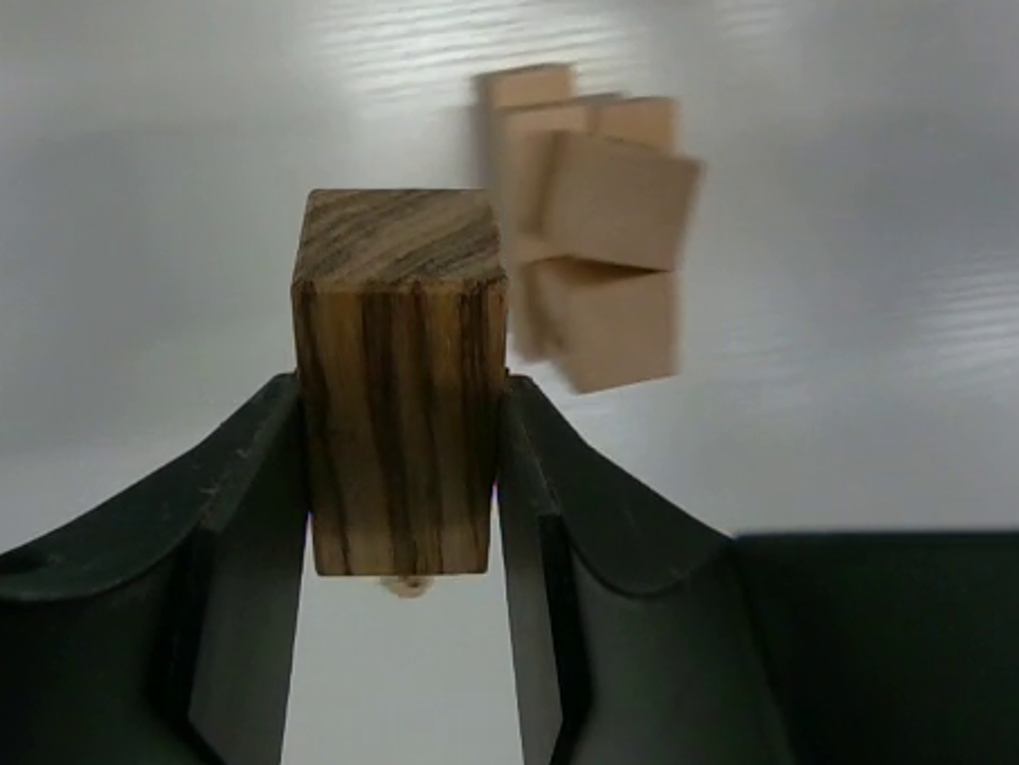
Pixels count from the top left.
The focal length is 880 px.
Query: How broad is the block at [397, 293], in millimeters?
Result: Roughly 30 mm.
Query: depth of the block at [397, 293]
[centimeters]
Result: Roughly 12.2 cm.
